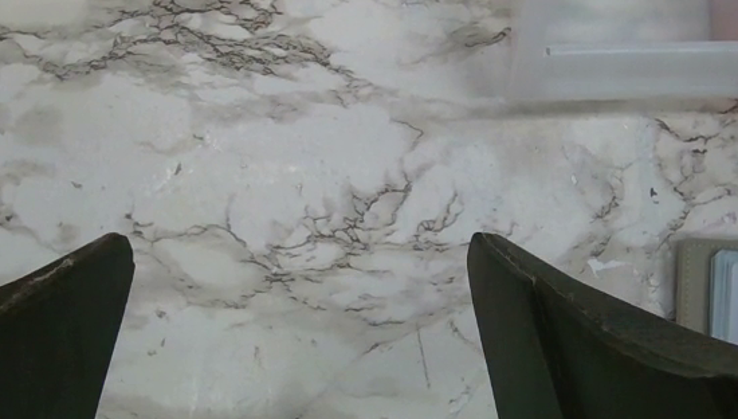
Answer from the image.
Depth estimate for the point at (128, 211), please. 297 millimetres
The point at (719, 345) or the point at (199, 136), which one's closer? the point at (719, 345)
Between the point at (177, 348) and the point at (128, 211), how far is it? 75 millimetres
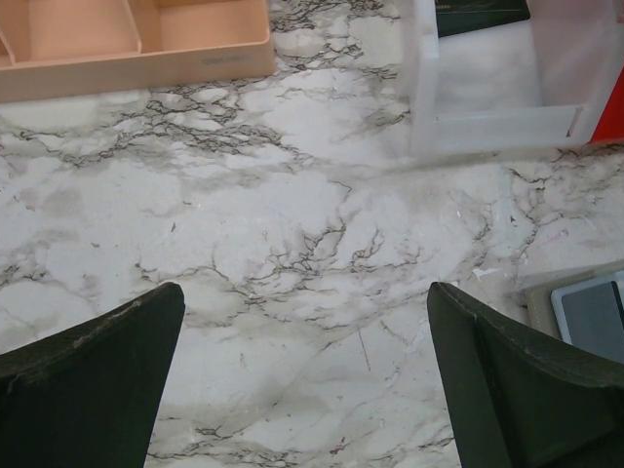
Depth estimate for the point at (432, 379), please. 285 millimetres
Between the point at (20, 221) and the point at (123, 292), how far is it? 90 millimetres
